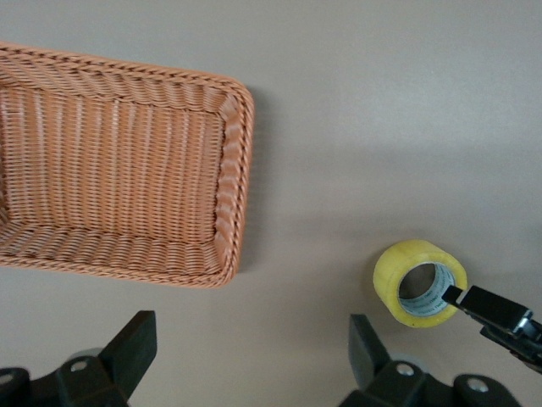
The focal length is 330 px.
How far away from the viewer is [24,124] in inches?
15.89

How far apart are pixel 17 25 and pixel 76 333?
405 millimetres

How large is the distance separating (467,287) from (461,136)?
0.223 meters

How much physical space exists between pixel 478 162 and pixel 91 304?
0.575 metres

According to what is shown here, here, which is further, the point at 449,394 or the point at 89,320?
the point at 89,320

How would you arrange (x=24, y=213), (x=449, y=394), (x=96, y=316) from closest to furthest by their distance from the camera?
(x=449, y=394) → (x=24, y=213) → (x=96, y=316)

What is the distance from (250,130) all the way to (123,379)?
285 mm

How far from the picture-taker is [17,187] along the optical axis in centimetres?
42.0

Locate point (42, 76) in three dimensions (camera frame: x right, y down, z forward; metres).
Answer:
(-0.262, -0.148, 0.369)

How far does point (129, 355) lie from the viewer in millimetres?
124

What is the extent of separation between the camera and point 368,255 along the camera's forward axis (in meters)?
0.469

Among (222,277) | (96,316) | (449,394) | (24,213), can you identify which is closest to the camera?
(449,394)

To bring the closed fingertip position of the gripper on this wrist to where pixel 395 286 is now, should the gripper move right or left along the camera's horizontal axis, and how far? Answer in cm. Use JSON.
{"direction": "right", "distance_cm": 16.9}

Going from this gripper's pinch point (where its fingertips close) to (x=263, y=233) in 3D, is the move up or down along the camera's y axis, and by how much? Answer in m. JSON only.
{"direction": "up", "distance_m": 0.026}

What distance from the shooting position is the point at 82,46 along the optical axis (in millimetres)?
392

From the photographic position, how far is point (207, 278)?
39.7 centimetres

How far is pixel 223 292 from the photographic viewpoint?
469mm

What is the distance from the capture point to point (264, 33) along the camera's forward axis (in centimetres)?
39.9

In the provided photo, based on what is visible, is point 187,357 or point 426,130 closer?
point 426,130

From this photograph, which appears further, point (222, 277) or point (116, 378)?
point (222, 277)

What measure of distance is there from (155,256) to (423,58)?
42.6cm

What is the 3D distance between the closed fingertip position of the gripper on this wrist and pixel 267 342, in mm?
353

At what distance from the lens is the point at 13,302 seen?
455 mm

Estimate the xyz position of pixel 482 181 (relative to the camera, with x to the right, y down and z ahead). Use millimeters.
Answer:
(291, -35, 454)

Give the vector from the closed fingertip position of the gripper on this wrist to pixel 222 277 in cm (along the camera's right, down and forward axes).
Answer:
(-5.2, 2.3, 23.3)

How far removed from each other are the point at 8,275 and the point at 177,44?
1.268ft

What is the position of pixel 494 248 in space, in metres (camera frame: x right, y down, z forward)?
(0.323, 0.061, 0.477)
